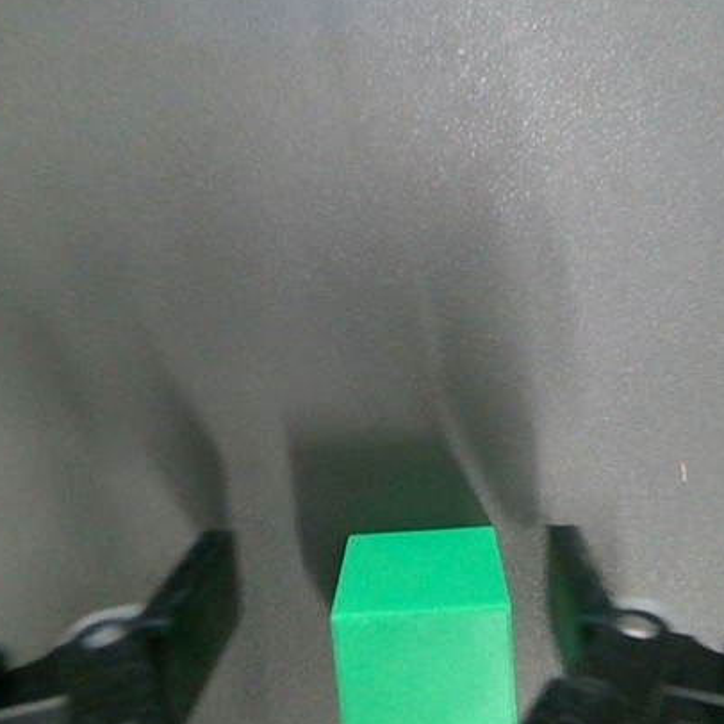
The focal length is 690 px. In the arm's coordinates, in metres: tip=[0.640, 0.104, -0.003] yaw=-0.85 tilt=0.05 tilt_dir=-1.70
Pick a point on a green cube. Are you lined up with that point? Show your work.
Green cube: pixel (418, 626)
Spot straight below the gripper: (393, 586)
Offset right in the image: about 0.006 m
Offset up in the image: about 0.011 m (measured parallel to the ground, though from here the point appears below the landing spot)
Image right, in the arm's axes = (cos(yaw), sin(yaw)) = (cos(-0.85), sin(-0.85)) = (0.660, -0.751)
Image up, in the arm's axes = (-sin(yaw), cos(yaw)) = (0.751, 0.660)
Move = offset right * image right + offset up * image up = 0.006 * (0.660, -0.751) + 0.011 * (0.751, 0.660) = (0.012, 0.003) m
Goal = tip + move = (0.640, 0.104) + (0.012, 0.003) = (0.652, 0.107) m
Length of the move = sqrt(0.012^2 + 0.003^2) = 0.012 m
Lined up (within 0.02 m)? 0.012 < 0.02, so yes
